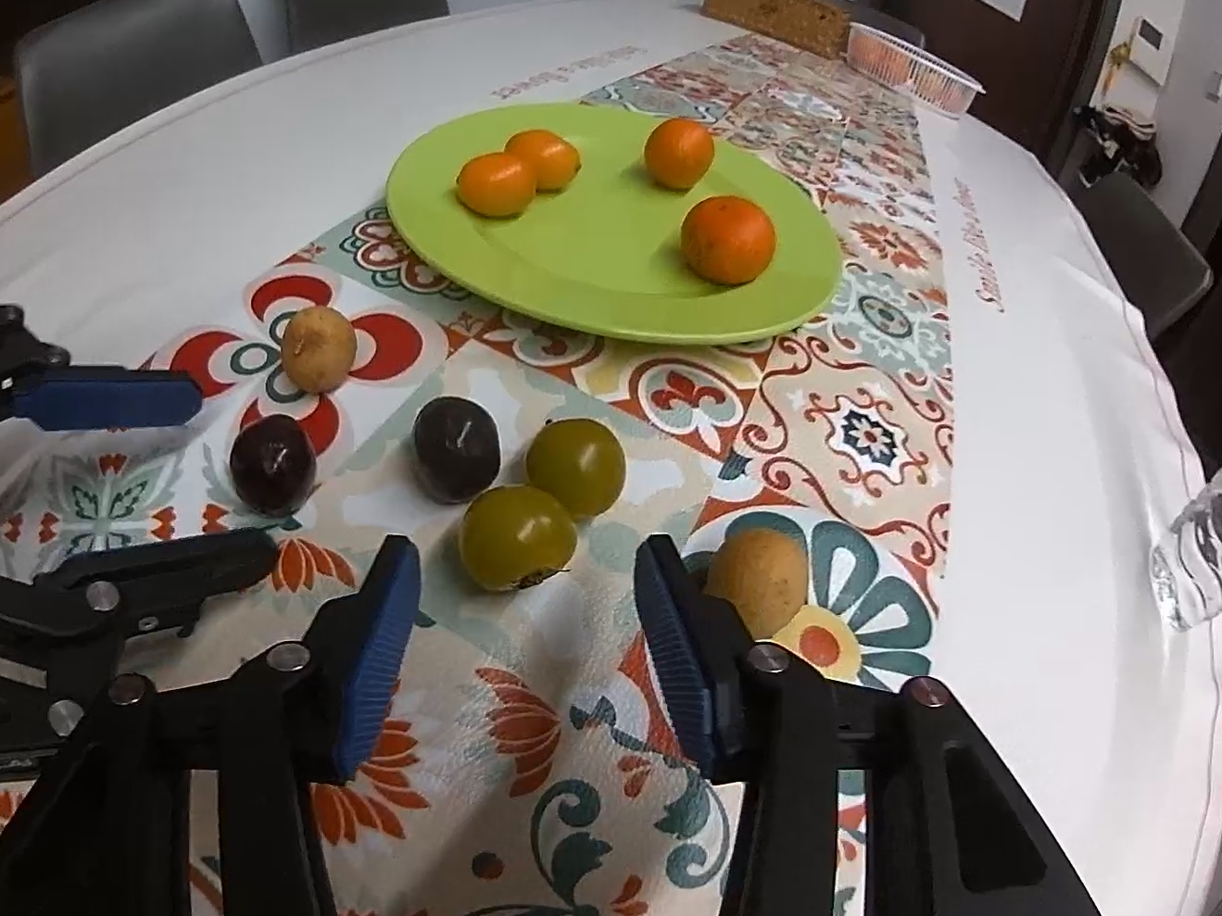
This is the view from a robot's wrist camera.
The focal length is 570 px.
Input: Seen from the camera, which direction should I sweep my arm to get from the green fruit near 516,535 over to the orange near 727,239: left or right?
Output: right
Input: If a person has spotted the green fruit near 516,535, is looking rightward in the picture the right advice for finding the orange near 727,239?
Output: yes
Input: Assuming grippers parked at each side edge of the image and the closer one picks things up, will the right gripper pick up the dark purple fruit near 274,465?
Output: no
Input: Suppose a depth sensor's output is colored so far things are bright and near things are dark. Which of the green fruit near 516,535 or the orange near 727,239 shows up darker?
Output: the green fruit
